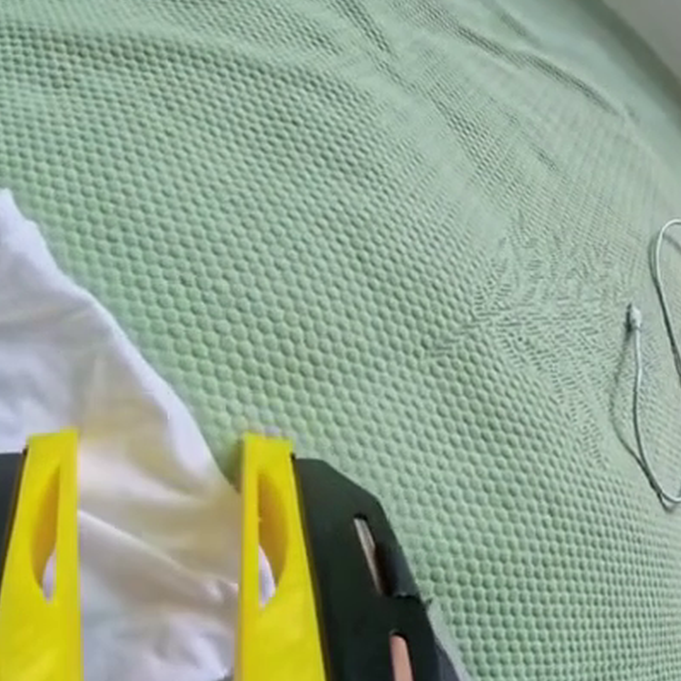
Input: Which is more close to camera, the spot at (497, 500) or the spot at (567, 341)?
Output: the spot at (497, 500)
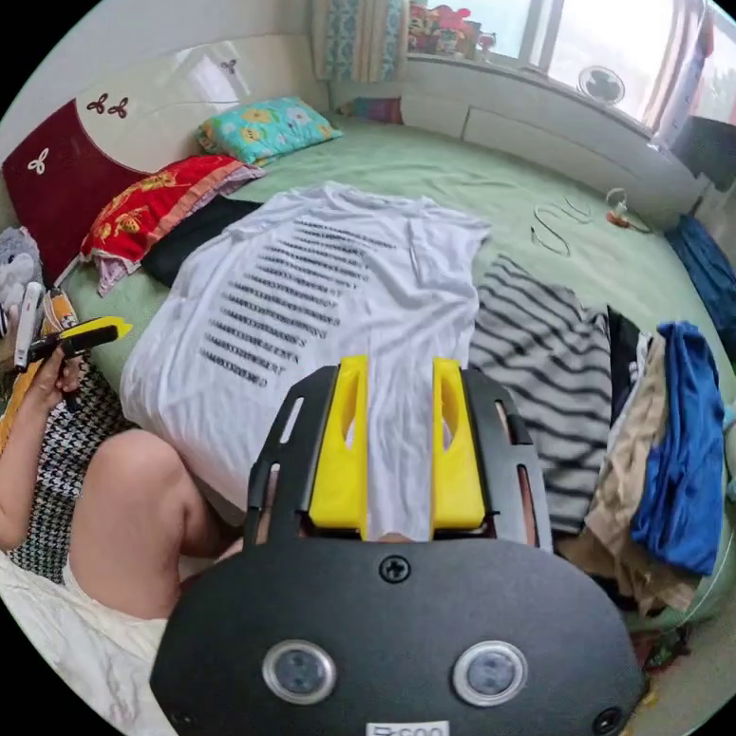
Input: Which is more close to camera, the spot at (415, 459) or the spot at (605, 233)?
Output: the spot at (415, 459)
